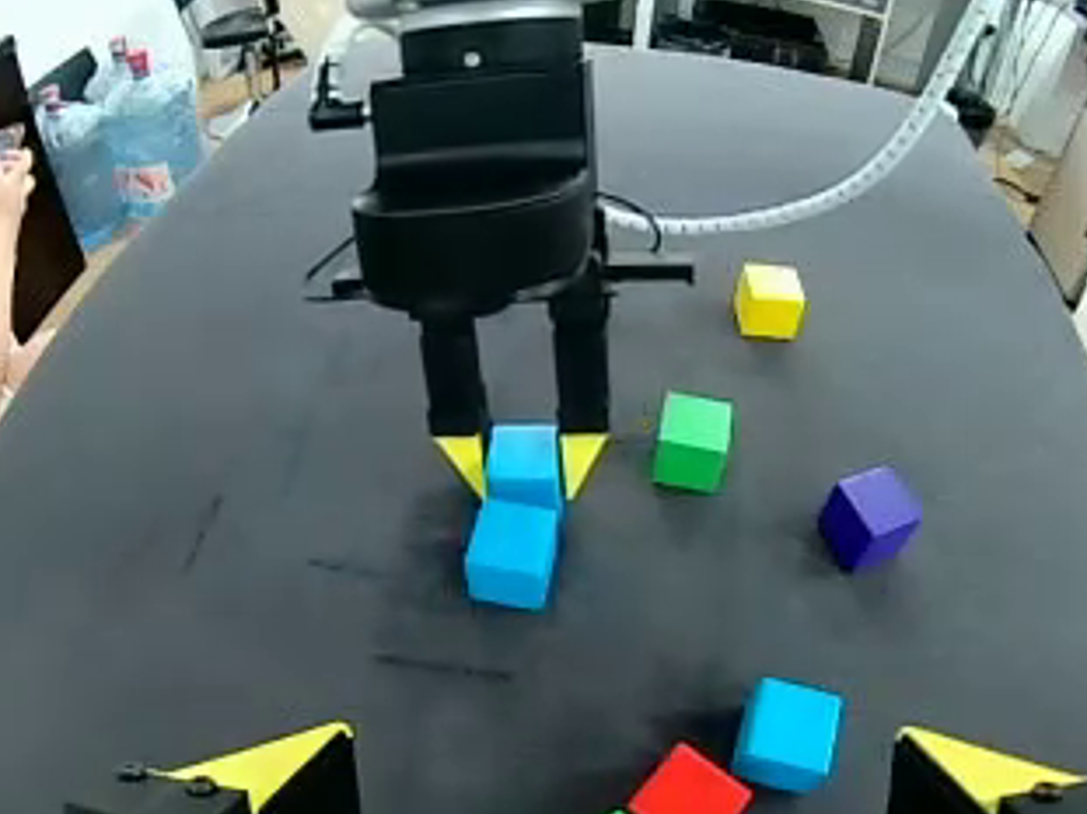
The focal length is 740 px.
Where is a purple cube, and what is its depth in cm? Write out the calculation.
Location: (872, 515)
Opposite edges: (829, 539), (911, 492)
Size in pixels = √((911 - 829)² + (539 - 492)²) = 95 px
True size ≈ 4.2 cm
Distance from the camera = focal length · true size / size in pixels = 740 · 4.2 / 95 = 32.7 cm
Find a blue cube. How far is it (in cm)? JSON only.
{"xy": [784, 749], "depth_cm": 23.4}
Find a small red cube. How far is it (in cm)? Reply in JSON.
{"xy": [693, 801], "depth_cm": 22.2}
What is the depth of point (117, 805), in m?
0.062
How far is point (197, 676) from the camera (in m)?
0.255
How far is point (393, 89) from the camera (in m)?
0.198
